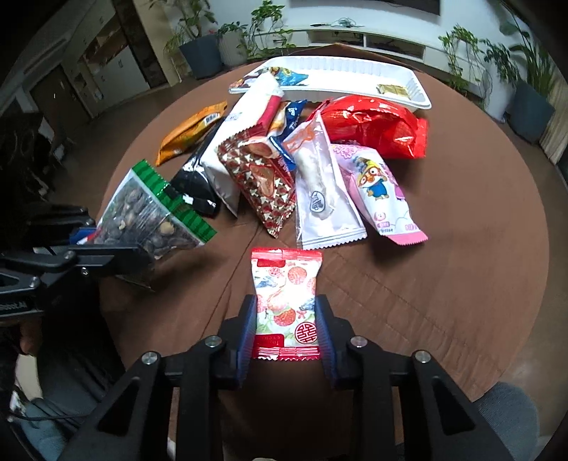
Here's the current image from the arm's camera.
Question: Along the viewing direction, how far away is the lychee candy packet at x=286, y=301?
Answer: Somewhere near 12.1 cm.

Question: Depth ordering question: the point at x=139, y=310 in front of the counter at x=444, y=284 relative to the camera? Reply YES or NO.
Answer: NO

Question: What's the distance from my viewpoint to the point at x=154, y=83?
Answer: I'd say 200.5 cm.

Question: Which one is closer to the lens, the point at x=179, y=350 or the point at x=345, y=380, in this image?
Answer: The closer one is the point at x=345, y=380.

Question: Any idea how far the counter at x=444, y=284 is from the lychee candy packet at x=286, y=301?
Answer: Looks like 10.7 cm.

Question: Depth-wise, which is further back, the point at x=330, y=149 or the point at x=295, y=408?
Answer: My answer is the point at x=330, y=149.

